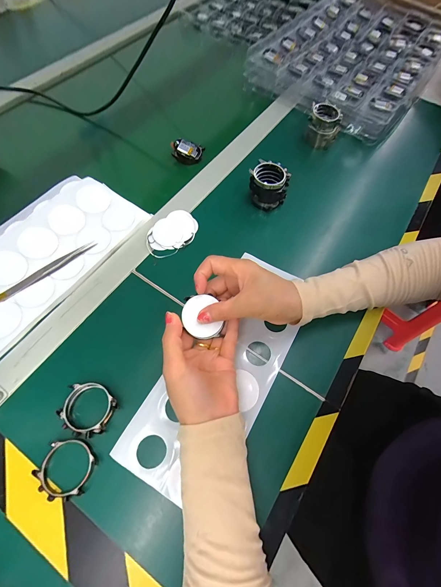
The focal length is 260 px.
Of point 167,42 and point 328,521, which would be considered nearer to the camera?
point 328,521

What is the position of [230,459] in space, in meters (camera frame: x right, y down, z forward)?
(0.009, 0.135, 0.209)

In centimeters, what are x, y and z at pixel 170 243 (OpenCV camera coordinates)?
(-6.7, -6.8, 35.8)

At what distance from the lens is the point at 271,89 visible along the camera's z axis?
52.1 centimetres

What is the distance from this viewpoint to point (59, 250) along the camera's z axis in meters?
0.342

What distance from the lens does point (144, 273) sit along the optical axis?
1.122ft

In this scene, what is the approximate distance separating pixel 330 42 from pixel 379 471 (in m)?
0.827

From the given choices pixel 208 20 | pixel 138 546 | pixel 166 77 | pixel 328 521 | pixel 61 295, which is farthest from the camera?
pixel 166 77

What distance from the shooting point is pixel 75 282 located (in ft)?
1.110

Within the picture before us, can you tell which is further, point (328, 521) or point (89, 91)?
point (89, 91)

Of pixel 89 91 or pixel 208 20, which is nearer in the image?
pixel 89 91

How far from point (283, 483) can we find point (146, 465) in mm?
135

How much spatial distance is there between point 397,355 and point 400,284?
38.21 inches

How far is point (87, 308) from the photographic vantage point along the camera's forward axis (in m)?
0.330

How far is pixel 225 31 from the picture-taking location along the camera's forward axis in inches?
25.09

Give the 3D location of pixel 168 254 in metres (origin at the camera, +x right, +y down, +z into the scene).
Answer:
(-0.070, -0.053, 0.354)

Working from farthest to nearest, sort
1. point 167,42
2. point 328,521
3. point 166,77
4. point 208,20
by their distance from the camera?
point 166,77 > point 167,42 > point 208,20 > point 328,521

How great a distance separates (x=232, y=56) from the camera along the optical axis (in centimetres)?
62.6

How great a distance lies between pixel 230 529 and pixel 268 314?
16.9 centimetres

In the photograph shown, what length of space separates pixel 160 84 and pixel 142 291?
89.5 cm

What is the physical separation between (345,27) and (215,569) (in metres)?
0.987

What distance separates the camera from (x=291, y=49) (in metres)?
0.541

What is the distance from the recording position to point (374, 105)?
432 mm
